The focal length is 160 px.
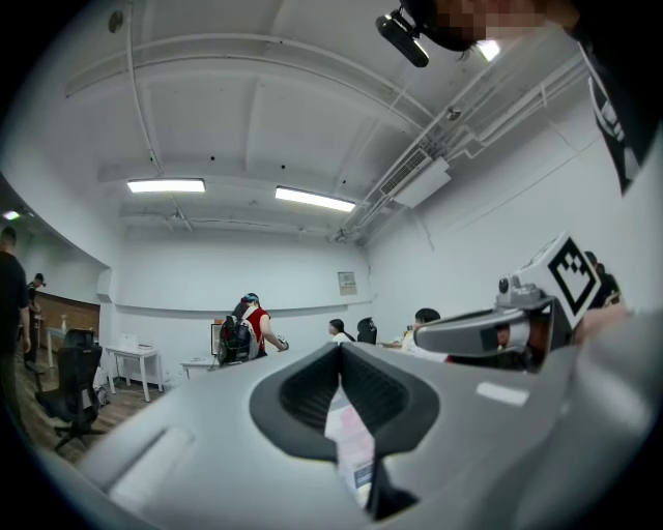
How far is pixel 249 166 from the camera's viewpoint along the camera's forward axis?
6.132ft

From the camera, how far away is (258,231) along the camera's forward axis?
2992mm

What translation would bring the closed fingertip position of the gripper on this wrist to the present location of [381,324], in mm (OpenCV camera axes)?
(1033, 1305, 3189)

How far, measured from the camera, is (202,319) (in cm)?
214.6

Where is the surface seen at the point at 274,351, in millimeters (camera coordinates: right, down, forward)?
(-1117, 1594, 2521)

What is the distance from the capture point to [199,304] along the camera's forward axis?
2.153m

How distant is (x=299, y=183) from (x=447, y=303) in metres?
2.997

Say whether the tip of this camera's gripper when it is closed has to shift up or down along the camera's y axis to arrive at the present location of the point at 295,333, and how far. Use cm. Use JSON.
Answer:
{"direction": "down", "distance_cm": 127.8}

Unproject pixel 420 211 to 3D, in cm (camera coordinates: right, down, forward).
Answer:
(157.8, -98.2, 262.4)

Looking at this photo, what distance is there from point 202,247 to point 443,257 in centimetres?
426.0

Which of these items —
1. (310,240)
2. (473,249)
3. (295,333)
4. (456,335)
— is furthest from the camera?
(310,240)

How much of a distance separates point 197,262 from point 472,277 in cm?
451.8

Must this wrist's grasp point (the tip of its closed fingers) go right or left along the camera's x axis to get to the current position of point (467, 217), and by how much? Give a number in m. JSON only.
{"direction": "right", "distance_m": 1.956}

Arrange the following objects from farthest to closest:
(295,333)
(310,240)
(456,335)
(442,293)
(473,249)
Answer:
1. (310,240)
2. (295,333)
3. (442,293)
4. (473,249)
5. (456,335)

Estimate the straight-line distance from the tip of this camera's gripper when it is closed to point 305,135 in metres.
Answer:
2.405

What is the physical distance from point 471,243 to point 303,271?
2990mm

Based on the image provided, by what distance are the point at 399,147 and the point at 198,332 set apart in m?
4.472

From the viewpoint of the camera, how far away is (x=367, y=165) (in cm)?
226.6

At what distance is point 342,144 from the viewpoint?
189.6cm

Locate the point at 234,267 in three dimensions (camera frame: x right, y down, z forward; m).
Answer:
(-1.871, 0.063, 2.608)

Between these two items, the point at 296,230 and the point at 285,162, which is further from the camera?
the point at 296,230

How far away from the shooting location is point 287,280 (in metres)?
2.976

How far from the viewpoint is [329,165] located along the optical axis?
2202 mm

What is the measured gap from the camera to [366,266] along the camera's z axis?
389.5cm

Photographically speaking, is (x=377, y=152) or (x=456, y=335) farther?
(x=377, y=152)

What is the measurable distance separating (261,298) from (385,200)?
291.8 centimetres

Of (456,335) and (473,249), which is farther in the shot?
(473,249)
